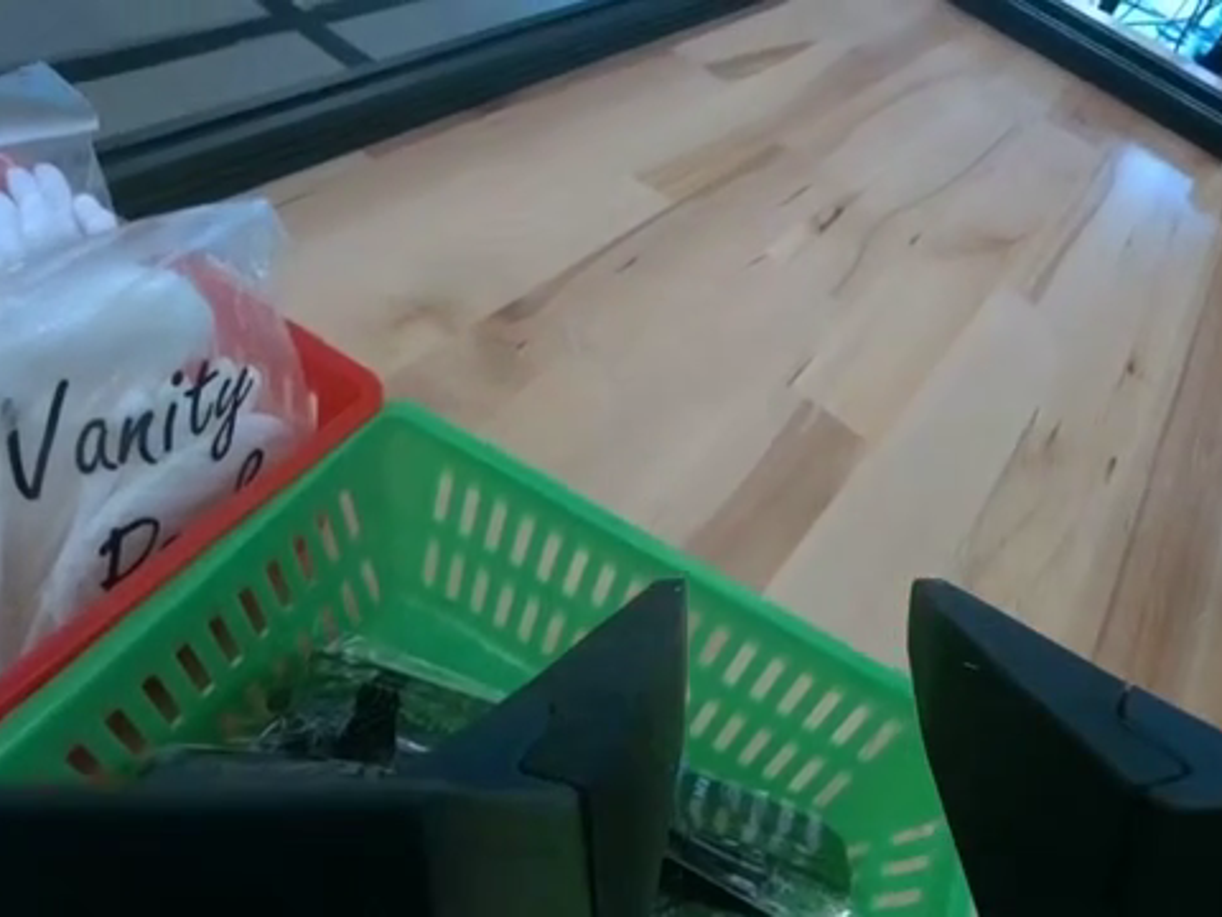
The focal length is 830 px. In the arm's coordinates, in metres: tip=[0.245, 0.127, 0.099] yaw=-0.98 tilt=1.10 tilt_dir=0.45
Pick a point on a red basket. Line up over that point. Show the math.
Red basket: at (342, 380)
Going straight down, the gripper lands at: (648, 863)
Gap right in the image ≈ -0.086 m
Gap up in the image ≈ 0.075 m
Image right, in the arm's axes = (cos(yaw), sin(yaw)) = (cos(-0.98), sin(-0.98)) = (0.557, -0.830)
Image up, in the arm's axes = (-sin(yaw), cos(yaw)) = (0.830, 0.557)
Move = gap right * image right + gap up * image up = -0.086 * (0.557, -0.830) + 0.075 * (0.830, 0.557) = (0.014, 0.113) m
Goal = tip + move = (0.245, 0.127) + (0.014, 0.113) = (0.259, 0.240) m
Length of the move = sqrt(0.014^2 + 0.113^2) = 0.114 m
Lined up before the move (within 0.02 m)? 0.114 >= 0.02, so no
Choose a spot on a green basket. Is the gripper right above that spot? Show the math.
Green basket: at (428, 548)
Going straight down, the gripper lands at: (648, 863)
Gap right in the image ≈ -0.063 m
Gap up in the image ≈ 0.058 m
Image right, in the arm's axes = (cos(yaw), sin(yaw)) = (cos(-0.98), sin(-0.98)) = (0.557, -0.830)
Image up, in the arm's axes = (-sin(yaw), cos(yaw)) = (0.830, 0.557)
Move = gap right * image right + gap up * image up = -0.063 * (0.557, -0.830) + 0.058 * (0.830, 0.557) = (0.013, 0.085) m
Goal = tip + move = (0.245, 0.127) + (0.013, 0.085) = (0.258, 0.212) m
Length of the move = sqrt(0.013^2 + 0.085^2) = 0.086 m
Lined up (within 0.02 m)? 0.086 >= 0.02, so no
